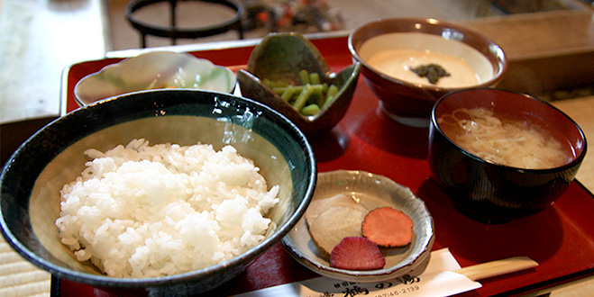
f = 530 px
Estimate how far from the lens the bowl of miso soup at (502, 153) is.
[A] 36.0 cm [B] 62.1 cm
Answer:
A
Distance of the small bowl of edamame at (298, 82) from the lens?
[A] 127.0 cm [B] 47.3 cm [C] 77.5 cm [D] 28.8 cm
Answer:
B
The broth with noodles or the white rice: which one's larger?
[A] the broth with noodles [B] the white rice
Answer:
B
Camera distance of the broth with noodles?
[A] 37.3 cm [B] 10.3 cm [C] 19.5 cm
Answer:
A
